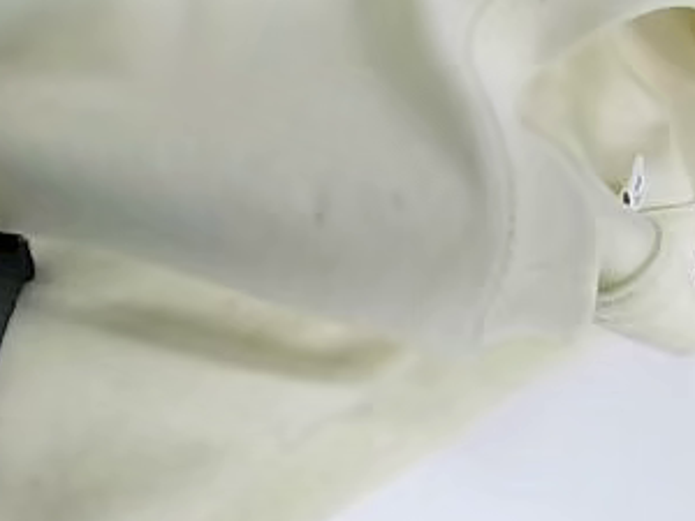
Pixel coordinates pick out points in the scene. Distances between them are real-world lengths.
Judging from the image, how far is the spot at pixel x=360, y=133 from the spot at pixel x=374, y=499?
That's roughly 6.8 cm.
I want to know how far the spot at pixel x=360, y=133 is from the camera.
About 9.8 cm.
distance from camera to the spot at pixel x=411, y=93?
Its depth is about 10.0 cm.
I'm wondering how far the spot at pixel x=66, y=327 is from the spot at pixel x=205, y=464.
Around 2.7 cm.
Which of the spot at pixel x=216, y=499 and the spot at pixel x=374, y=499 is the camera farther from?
The spot at pixel x=374, y=499 is the farther one.
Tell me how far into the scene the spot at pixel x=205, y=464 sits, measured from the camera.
Maybe 10.3 cm.
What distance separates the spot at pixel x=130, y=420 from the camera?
Roughly 9.7 cm from the viewpoint.
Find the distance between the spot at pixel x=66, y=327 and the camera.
The camera is 9.5 cm from the spot at pixel x=66, y=327.
